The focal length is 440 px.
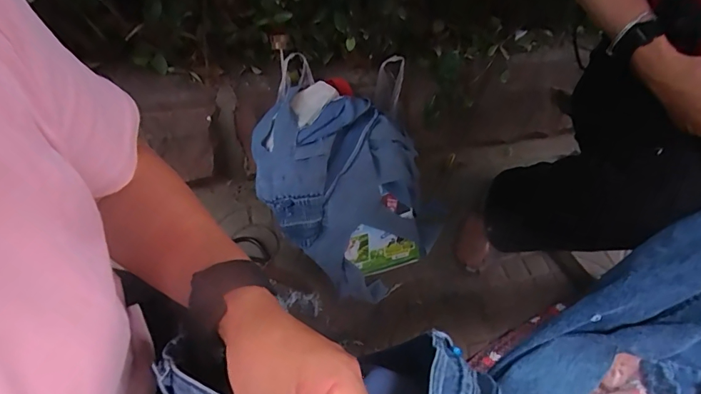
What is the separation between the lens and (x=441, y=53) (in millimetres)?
985

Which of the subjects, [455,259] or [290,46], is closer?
[290,46]

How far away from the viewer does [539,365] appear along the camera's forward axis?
47.1 cm

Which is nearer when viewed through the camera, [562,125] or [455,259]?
[455,259]

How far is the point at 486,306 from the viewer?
2.850 feet

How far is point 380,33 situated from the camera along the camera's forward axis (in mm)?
791

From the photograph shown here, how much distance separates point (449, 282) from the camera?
901 mm

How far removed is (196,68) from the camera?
835mm

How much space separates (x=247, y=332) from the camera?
0.266 metres

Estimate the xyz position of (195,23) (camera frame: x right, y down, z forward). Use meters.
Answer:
(-0.309, -0.346, 0.872)

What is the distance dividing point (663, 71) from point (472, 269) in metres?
0.519

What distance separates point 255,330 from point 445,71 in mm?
743

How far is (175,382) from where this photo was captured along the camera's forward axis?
28.6cm

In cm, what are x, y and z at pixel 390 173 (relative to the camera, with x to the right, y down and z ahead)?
(7.6, -4.4, 82.4)

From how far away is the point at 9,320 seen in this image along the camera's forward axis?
0.191 m

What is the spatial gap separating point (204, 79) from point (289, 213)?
0.992ft

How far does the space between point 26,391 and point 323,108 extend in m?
0.659

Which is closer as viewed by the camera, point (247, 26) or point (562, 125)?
point (247, 26)

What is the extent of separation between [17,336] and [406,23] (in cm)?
80.7

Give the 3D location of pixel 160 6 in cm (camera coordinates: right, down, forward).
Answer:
(-27.5, -27.7, 63.6)

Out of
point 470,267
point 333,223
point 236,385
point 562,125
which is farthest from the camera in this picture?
point 562,125

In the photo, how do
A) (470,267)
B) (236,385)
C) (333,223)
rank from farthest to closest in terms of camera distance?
1. (470,267)
2. (333,223)
3. (236,385)

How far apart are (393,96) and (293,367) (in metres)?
0.752
